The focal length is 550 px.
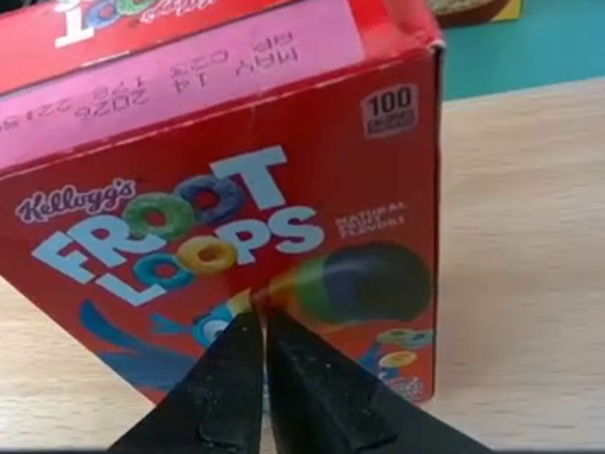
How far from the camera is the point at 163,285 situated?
0.322 feet

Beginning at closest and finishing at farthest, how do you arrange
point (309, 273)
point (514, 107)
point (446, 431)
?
1. point (446, 431)
2. point (309, 273)
3. point (514, 107)

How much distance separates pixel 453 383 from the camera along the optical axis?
0.167 m

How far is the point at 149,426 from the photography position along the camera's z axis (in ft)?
0.199

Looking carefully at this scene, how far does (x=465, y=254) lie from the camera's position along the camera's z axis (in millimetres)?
187

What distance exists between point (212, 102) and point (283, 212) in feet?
0.078

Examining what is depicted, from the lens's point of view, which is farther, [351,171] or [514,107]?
[514,107]

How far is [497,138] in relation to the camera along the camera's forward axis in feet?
0.685

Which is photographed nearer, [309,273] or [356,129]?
[356,129]

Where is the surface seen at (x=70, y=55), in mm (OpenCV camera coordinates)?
(-35, -26, 78)

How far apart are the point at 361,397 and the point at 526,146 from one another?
0.157 m

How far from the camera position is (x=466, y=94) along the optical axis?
0.903ft

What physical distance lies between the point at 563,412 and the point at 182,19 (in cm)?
14.2

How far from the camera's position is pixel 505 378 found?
165 millimetres

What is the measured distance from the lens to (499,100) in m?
0.217

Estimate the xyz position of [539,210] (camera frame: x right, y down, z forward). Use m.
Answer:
(0.075, -0.005, 0.191)

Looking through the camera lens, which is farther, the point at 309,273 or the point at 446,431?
the point at 309,273

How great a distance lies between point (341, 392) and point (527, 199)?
0.142 metres

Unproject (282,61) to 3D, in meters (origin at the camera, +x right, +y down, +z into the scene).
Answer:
(-0.003, -0.021, 0.070)

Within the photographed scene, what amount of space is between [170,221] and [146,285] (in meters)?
0.019

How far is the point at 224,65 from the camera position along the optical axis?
0.234 feet

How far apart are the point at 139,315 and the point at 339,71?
2.54 inches

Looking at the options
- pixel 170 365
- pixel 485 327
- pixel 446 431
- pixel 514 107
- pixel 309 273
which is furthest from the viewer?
pixel 514 107
